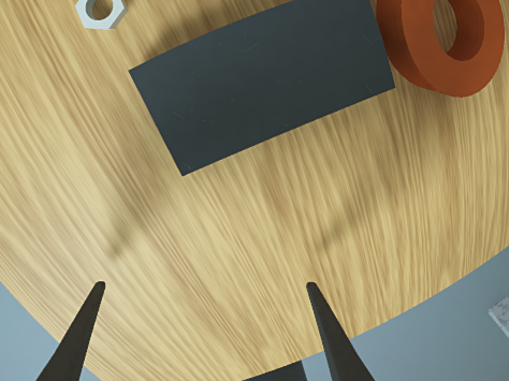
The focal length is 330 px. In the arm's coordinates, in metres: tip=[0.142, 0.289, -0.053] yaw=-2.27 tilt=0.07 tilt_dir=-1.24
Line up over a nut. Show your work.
Nut: pixel (108, 23)
Going straight down, the gripper lands at: (205, 270)
Gap right in the image ≈ -0.034 m
Gap up in the image ≈ 0.112 m
Image right, in the arm's axes = (cos(yaw), sin(yaw)) = (cos(-2.27), sin(-2.27)) = (-0.644, -0.765)
Image up, in the arm's axes = (-sin(yaw), cos(yaw)) = (0.765, -0.644)
Move = gap right * image right + gap up * image up = -0.034 * (-0.644, -0.765) + 0.112 * (0.765, -0.644) = (0.108, -0.046) m
New position = tip + move = (0.142, 0.289) + (0.108, -0.046) = (0.250, 0.243) m
Distance to move = sqrt(0.108^2 + (-0.046)^2) = 0.117 m
Lined up before the move (within 0.02 m)? 0.117 >= 0.02, so no
